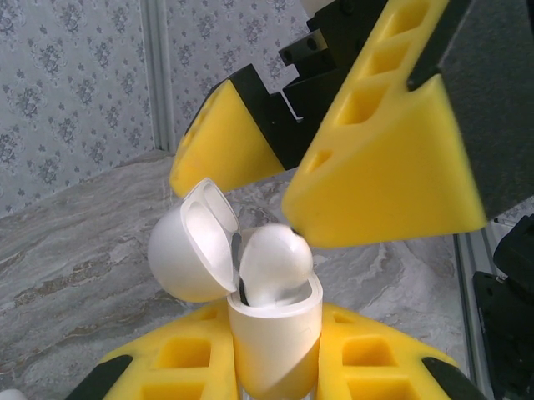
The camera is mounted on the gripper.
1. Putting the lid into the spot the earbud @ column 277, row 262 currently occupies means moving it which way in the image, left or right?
right
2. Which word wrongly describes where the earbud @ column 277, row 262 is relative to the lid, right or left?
left
